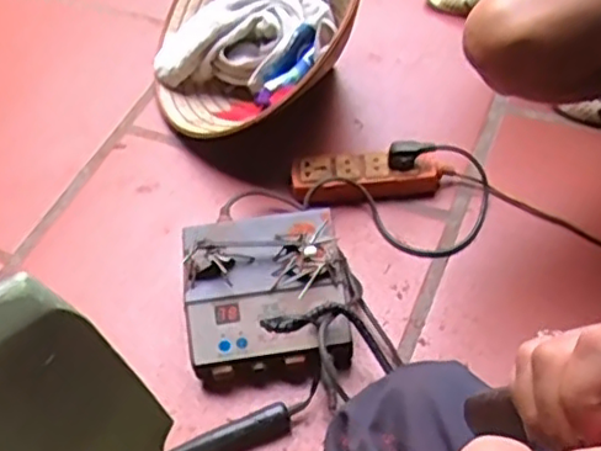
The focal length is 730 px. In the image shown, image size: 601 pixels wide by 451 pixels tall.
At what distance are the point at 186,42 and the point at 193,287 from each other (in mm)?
403

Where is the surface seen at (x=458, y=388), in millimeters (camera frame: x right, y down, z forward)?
(120, 123, 550)

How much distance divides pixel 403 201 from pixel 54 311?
640 millimetres

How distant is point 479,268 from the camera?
2.844 ft

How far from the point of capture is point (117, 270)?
920 mm

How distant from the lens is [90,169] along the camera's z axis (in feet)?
3.296

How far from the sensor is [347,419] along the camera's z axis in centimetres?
57.1

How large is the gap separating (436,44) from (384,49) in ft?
0.251

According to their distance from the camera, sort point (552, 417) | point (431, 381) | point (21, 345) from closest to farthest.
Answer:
point (552, 417) < point (21, 345) < point (431, 381)

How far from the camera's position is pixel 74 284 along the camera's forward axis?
917mm

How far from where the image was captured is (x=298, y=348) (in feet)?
2.543

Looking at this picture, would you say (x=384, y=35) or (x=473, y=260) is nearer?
(x=473, y=260)

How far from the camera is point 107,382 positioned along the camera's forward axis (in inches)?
15.02

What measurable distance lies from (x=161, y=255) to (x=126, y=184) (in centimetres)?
12.6

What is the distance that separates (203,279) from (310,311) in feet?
0.417

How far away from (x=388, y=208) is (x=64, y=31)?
24.86 inches

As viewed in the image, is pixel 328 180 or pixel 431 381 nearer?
pixel 431 381

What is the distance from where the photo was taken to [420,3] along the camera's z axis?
1.120m

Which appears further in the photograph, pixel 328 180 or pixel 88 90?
pixel 88 90

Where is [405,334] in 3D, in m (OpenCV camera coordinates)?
(0.120, 0.124, 0.831)

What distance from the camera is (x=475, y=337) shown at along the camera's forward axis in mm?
816

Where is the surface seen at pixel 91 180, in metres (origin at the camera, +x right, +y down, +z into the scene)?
(-0.278, -0.060, 0.994)

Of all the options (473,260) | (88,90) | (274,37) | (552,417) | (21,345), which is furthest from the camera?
(88,90)
